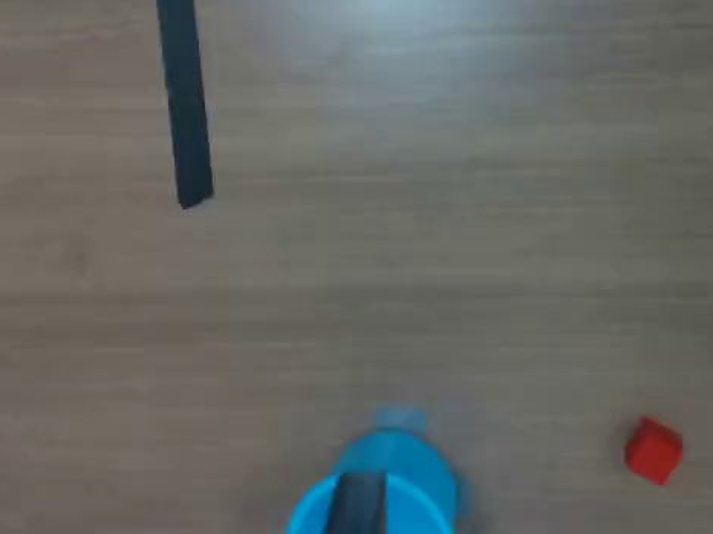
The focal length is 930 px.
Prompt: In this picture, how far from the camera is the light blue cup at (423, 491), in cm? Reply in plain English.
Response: The light blue cup at (423, 491) has a depth from the camera of 53.0cm.

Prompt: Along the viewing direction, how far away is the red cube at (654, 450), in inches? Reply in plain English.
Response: The red cube at (654, 450) lies at roughly 22.1in from the camera.

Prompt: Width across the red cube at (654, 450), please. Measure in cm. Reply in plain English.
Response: Measured across, the red cube at (654, 450) comes to 2.9cm.

